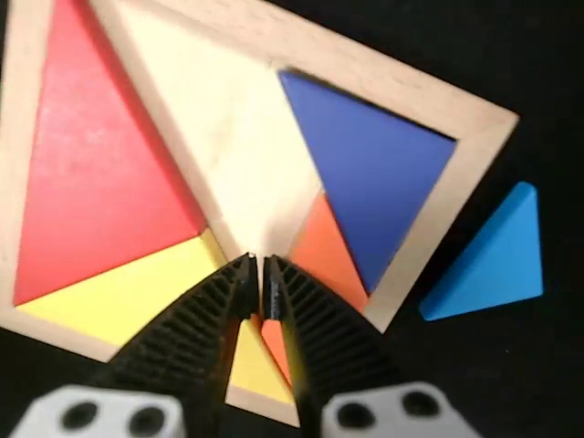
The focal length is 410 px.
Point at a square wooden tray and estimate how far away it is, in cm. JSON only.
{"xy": [432, 219], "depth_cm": 11.5}
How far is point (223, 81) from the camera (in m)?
0.109
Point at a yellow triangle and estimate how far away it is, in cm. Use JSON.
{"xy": [119, 297], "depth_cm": 13.2}
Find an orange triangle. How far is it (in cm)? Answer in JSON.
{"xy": [329, 246], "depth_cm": 12.1}
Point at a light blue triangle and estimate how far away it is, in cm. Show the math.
Pixel: (488, 259)
Opposite edges: (468, 244), (534, 297)
Size in pixels = sqrt((534 - 468)**2 + (297 - 244)**2) = 85 px
Real size ~ 2.4 cm
Depth = focal length * real size / size in pixels = 410 * 2.4 / 85 = 11.6 cm
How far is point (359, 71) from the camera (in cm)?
10.1
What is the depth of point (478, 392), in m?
0.145
